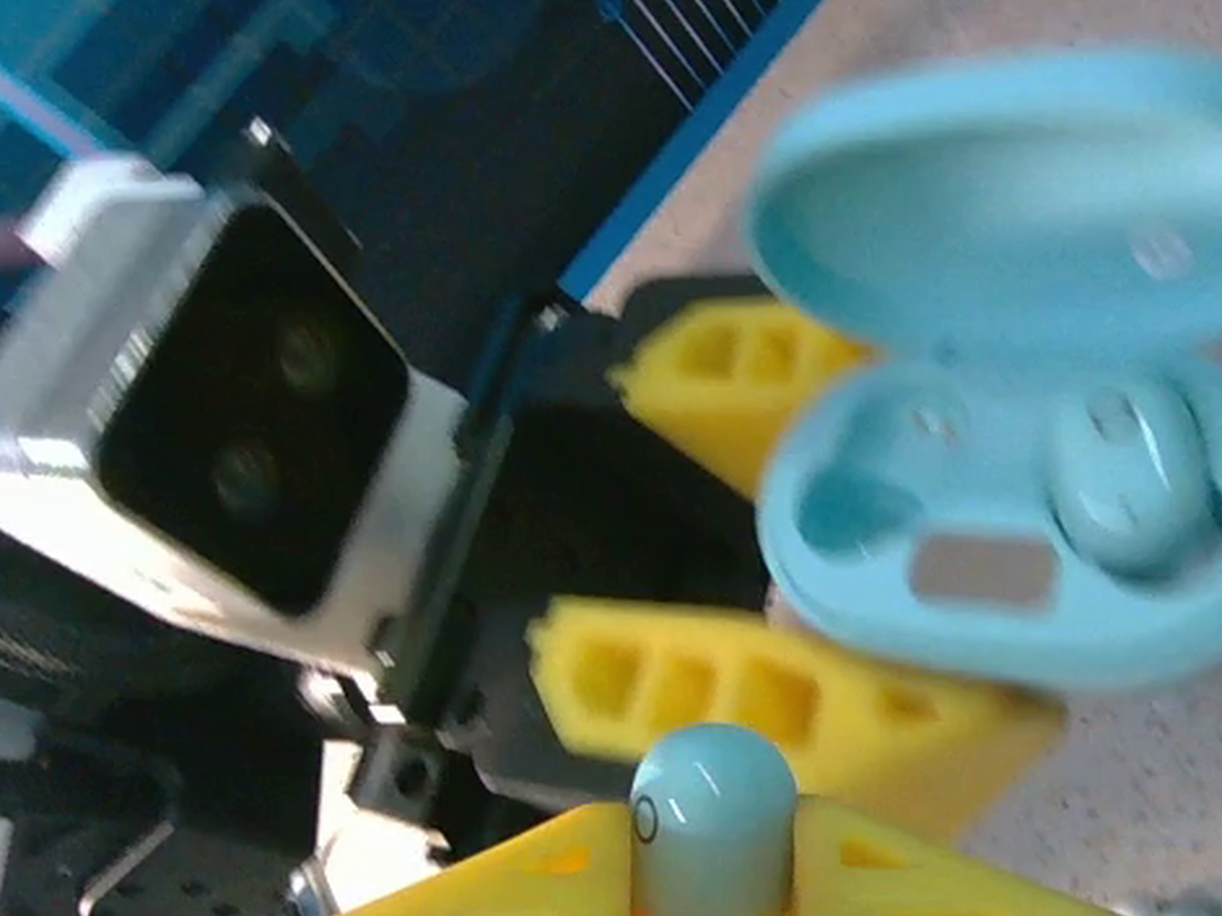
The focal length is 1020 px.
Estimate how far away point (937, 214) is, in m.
0.113
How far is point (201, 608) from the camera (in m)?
0.127
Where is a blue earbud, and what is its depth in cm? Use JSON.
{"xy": [1129, 483], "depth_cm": 10.2}
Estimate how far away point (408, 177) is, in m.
0.649
